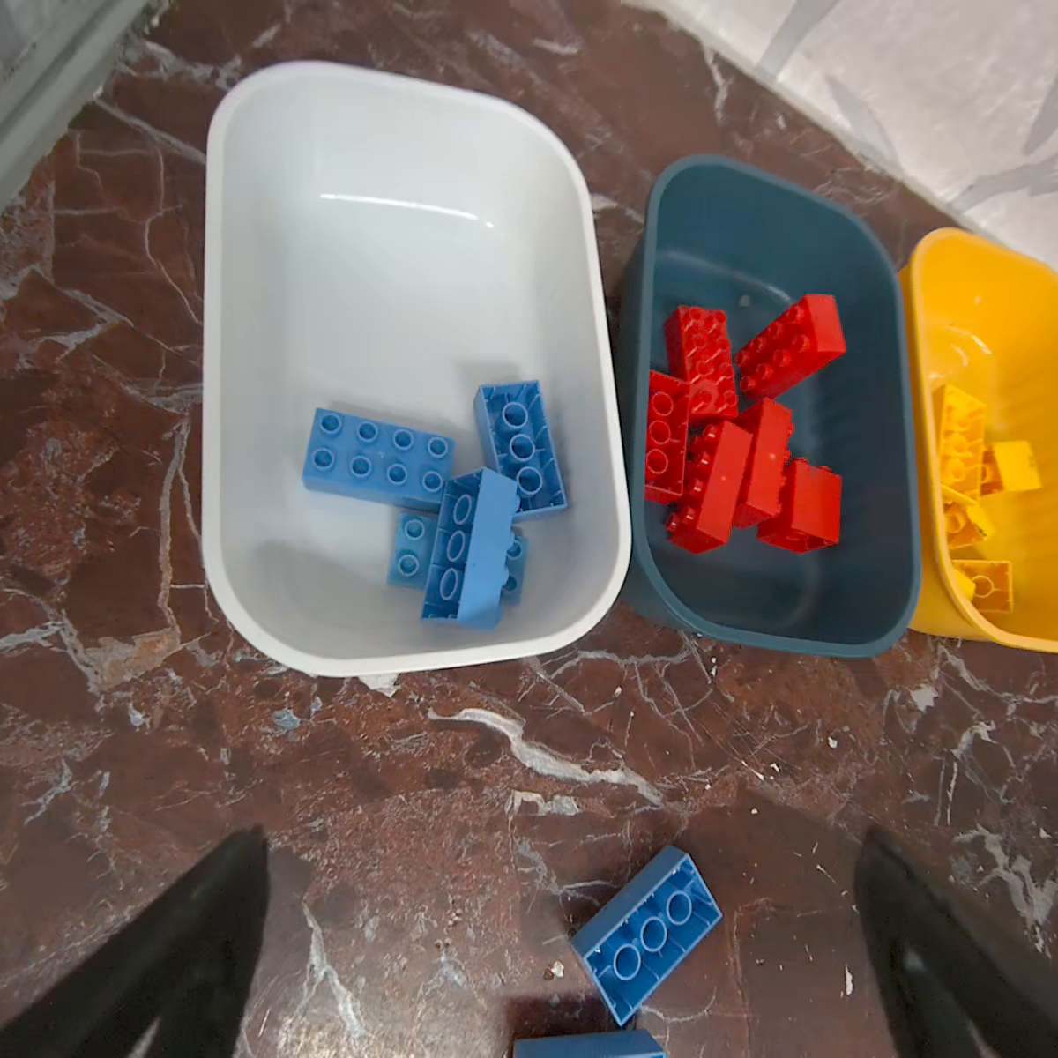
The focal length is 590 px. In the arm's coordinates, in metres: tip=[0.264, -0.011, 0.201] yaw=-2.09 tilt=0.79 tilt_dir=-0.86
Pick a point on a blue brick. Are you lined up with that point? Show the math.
Blue brick: pixel (661, 916)
Spot straight below the gripper: (420, 759)
Offset right in the picture ≈ 0.109 m
Offset up in the picture ≈ -0.066 m
Picture right, in the arm's axes = (cos(yaw), sin(yaw)) = (cos(-2.09), sin(-2.09)) = (-0.496, -0.868)
Picture up, in the arm's axes = (-sin(yaw), cos(yaw)) = (0.868, -0.496)
Move = offset right * picture right + offset up * picture up = 0.109 * (-0.496, -0.868) + (-0.066) * (0.868, -0.496) = (-0.111, -0.062) m
Goal = tip + move = (0.264, -0.011) + (-0.111, -0.062) = (0.153, -0.073) m
Length of the move = sqrt((-0.111)^2 + (-0.062)^2) = 0.127 m
Lined up (within 0.02 m)? 0.127 >= 0.02, so no
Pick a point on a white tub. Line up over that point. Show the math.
White tub: pixel (402, 262)
Spot straight below the gripper: (420, 759)
Offset right in the picture ≈ -0.023 m
Offset up in the picture ≈ 0.236 m
Picture right, in the arm's axes = (cos(yaw), sin(yaw)) = (cos(-2.09), sin(-2.09)) = (-0.496, -0.868)
Picture up, in the arm's axes = (-sin(yaw), cos(yaw)) = (0.868, -0.496)
Move = offset right * picture right + offset up * picture up = -0.023 * (-0.496, -0.868) + 0.236 * (0.868, -0.496) = (0.216, -0.097) m
Goal = tip + move = (0.264, -0.011) + (0.216, -0.097) = (0.480, -0.108) m
Length of the move = sqrt(0.216^2 + (-0.097)^2) = 0.237 m
Lined up before moving (within 0.02 m)? 0.237 >= 0.02, so no
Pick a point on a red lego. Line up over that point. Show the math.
Red lego: pixel (796, 346)
Spot straight below the gripper: (420, 759)
Offset right in the picture ≈ 0.185 m
Offset up in the picture ≈ 0.198 m
Picture right, in the arm's axes = (cos(yaw), sin(yaw)) = (cos(-2.09), sin(-2.09)) = (-0.496, -0.868)
Picture up, in the arm's axes = (-sin(yaw), cos(yaw)) = (0.868, -0.496)
Move = offset right * picture right + offset up * picture up = 0.185 * (-0.496, -0.868) + 0.198 * (0.868, -0.496) = (0.080, -0.259) m
Goal = tip + move = (0.264, -0.011) + (0.080, -0.259) = (0.344, -0.270) m
Length of the move = sqrt(0.080^2 + (-0.259)^2) = 0.271 m
Lined up before moving (within 0.02 m)? 0.271 >= 0.02, so no
